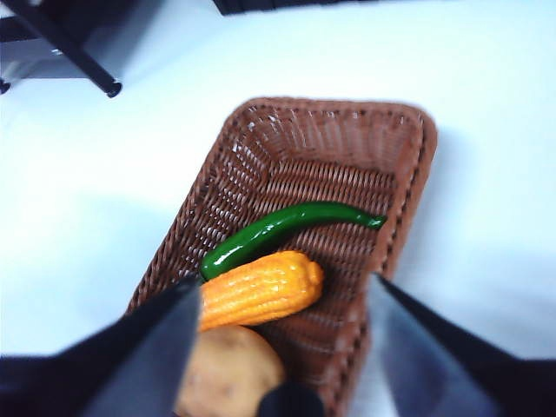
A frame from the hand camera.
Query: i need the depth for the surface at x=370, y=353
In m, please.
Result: 0.082 metres.
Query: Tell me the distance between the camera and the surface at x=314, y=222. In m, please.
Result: 0.329 metres.
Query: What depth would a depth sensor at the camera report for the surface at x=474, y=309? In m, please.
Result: 0.282 metres.
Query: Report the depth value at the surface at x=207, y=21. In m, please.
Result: 0.593 metres.
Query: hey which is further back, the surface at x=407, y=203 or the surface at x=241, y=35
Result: The surface at x=241, y=35.
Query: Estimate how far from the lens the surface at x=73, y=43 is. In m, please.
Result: 0.521 metres.
